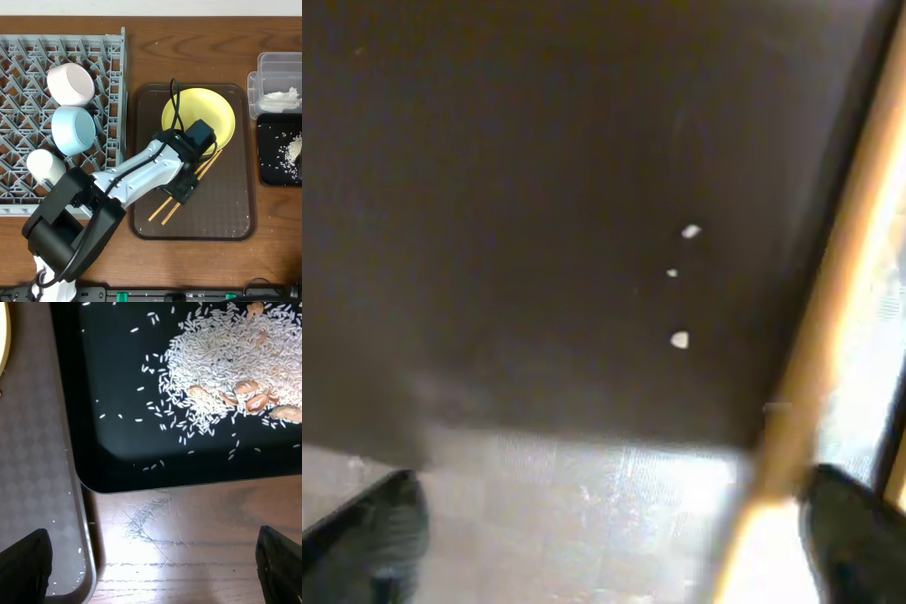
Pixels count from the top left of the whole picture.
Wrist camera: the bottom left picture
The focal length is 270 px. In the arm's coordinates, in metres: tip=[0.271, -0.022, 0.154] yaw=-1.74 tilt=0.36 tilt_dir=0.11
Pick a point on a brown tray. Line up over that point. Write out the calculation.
Brown tray: at (42, 462)
Going straight down, the gripper lands at: (166, 476)
Gap right in the image: about -0.123 m
Gap up in the image: about 0.009 m
Image right, in the arm's axes = (cos(yaw), sin(yaw)) = (cos(-1.74), sin(-1.74)) = (-0.168, -0.986)
Image up, in the arm's axes = (-sin(yaw), cos(yaw)) = (0.986, -0.168)
Move = gap right * image right + gap up * image up = -0.123 * (-0.168, -0.986) + 0.009 * (0.986, -0.168) = (0.030, 0.120) m
New position = tip + move = (0.271, -0.022) + (0.030, 0.120) = (0.301, 0.098) m
Length of the move = sqrt(0.030^2 + 0.120^2) = 0.124 m
Lined up before moving (within 0.02 m)? 0.124 >= 0.02, so no
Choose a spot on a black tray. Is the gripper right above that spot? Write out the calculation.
Black tray: at (133, 473)
Going straight down, the gripper lands at: (166, 476)
Gap right in the image: about -0.031 m
Gap up in the image: about 0.000 m
Image right, in the arm's axes = (cos(yaw), sin(yaw)) = (cos(-1.74), sin(-1.74)) = (-0.168, -0.986)
Image up, in the arm's axes = (-sin(yaw), cos(yaw)) = (0.986, -0.168)
Move = gap right * image right + gap up * image up = -0.031 * (-0.168, -0.986) + 0.000 * (0.986, -0.168) = (0.005, 0.031) m
New position = tip + move = (0.271, -0.022) + (0.005, 0.031) = (0.276, 0.009) m
Length of the move = sqrt(0.005^2 + 0.031^2) = 0.031 m
Lined up (within 0.02 m)? 0.031 >= 0.02, so no
